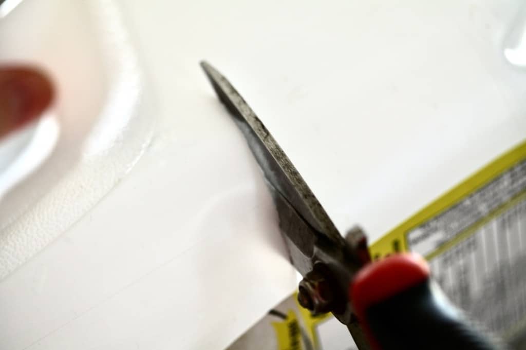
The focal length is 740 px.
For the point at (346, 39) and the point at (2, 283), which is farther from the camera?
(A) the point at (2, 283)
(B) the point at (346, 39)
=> B
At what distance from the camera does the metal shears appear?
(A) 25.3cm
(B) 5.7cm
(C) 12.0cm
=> A
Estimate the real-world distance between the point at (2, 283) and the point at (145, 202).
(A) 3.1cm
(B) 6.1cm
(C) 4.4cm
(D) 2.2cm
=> B
